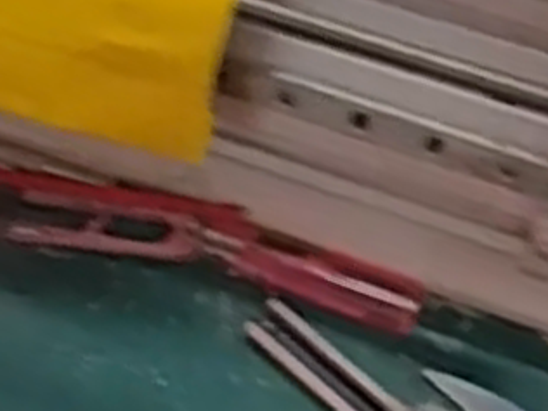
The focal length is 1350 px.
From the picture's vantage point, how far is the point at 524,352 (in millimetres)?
457

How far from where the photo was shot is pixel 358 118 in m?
0.423

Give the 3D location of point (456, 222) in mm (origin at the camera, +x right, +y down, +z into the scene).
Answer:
(58, 6, 426)

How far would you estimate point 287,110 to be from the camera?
42.9 cm

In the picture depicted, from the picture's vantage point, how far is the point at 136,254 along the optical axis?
18.74 inches

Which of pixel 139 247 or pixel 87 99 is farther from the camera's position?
pixel 139 247

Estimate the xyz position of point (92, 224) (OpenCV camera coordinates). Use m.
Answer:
(-0.064, 0.007, 0.479)

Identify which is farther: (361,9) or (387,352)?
(387,352)

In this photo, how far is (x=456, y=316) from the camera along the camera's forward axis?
0.461 m

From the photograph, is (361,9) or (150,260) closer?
(361,9)

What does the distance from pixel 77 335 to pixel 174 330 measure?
3.3 cm

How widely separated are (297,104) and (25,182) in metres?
0.118

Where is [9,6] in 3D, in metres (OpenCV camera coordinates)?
(-0.081, -0.061, 0.413)

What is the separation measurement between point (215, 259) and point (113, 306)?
1.55 inches

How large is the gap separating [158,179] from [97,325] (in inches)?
2.16

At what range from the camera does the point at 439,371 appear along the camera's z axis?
0.449 metres

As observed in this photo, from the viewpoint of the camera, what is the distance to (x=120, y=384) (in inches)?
18.05

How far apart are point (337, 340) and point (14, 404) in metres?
0.109

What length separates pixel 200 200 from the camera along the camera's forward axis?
47.1 cm

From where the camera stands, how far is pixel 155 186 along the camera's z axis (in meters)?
0.476

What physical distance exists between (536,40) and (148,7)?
11.6 cm
